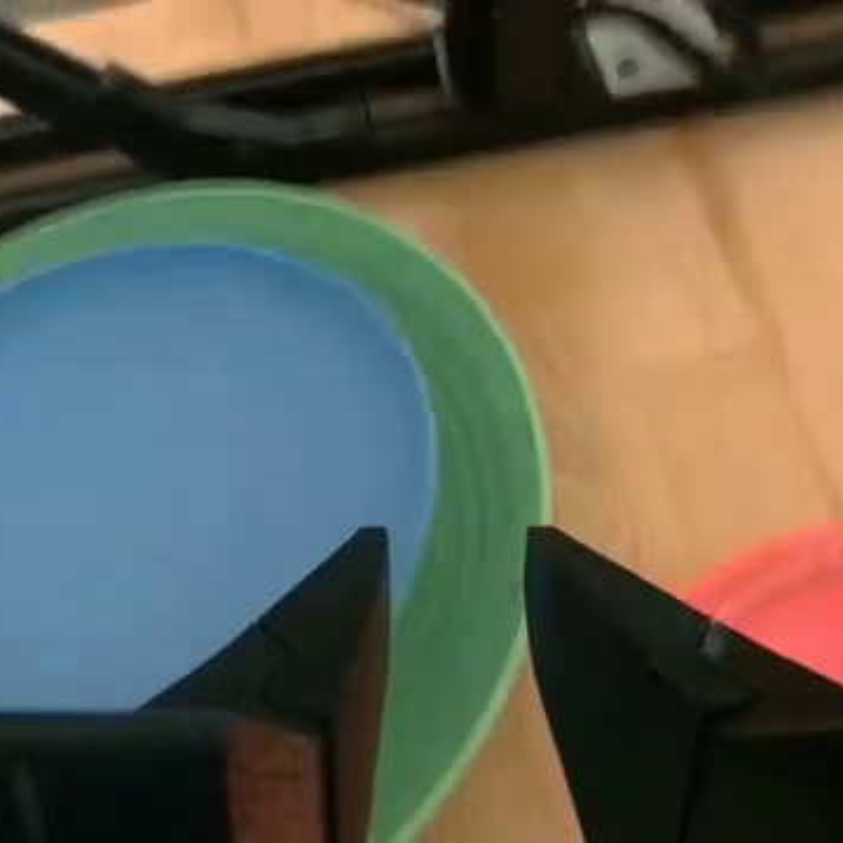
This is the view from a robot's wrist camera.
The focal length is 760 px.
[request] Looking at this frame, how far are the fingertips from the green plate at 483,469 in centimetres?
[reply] Approximately 10.3 centimeters.
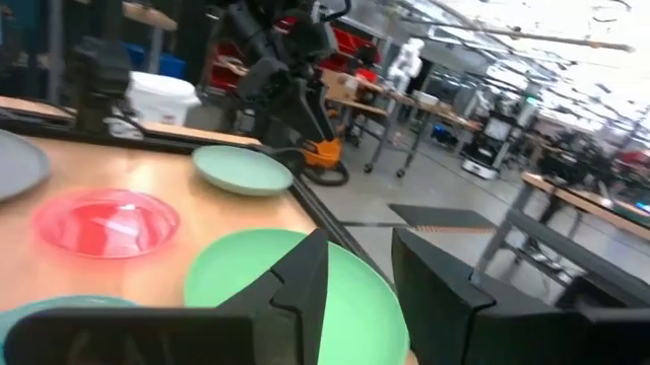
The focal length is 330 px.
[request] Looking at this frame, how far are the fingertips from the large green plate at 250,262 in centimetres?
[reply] Approximately 34.8 centimeters.
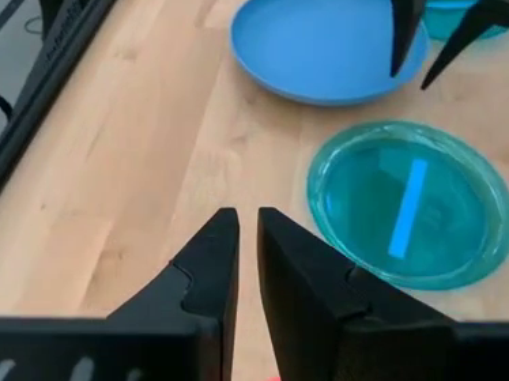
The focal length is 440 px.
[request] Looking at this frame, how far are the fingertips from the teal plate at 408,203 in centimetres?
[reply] Approximately 29.3 centimeters.
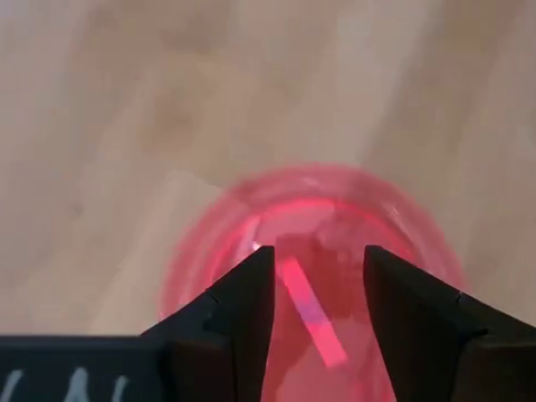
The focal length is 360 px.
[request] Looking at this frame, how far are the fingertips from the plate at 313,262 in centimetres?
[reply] Approximately 9.1 centimeters.
